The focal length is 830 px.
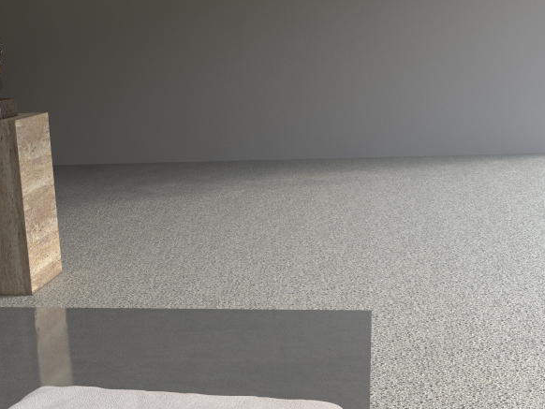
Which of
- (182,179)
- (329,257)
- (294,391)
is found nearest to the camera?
(294,391)

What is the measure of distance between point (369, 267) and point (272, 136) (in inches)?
126

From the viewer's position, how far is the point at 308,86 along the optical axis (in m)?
6.45

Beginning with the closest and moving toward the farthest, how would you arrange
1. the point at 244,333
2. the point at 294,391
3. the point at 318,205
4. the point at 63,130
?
the point at 294,391, the point at 244,333, the point at 318,205, the point at 63,130

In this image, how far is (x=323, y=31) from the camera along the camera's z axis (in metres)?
6.36

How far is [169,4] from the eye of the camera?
645 cm

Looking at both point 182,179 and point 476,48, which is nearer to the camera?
point 182,179

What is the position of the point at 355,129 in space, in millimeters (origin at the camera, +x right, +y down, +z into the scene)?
(639, -580, 6478)

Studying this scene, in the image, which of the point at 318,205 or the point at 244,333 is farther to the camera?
the point at 318,205

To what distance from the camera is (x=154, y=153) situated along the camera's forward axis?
6.71 metres

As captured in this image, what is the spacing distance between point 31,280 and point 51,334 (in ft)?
1.66

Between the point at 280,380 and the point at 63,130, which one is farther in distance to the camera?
the point at 63,130

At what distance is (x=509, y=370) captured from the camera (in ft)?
7.87

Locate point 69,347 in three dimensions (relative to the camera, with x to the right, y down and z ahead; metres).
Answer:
(-0.66, 0.47, 2.68)

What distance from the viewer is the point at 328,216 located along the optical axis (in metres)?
4.47

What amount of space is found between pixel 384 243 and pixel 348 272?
0.50m

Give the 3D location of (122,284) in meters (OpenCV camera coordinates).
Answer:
(-0.61, 0.33, 3.35)

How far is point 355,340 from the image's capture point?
2.66 meters

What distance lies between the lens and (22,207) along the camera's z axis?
10.4ft

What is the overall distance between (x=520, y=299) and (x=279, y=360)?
3.28 ft

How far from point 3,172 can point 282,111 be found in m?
3.59

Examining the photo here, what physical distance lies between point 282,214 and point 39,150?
63.0 inches

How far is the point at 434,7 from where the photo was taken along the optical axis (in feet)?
20.4
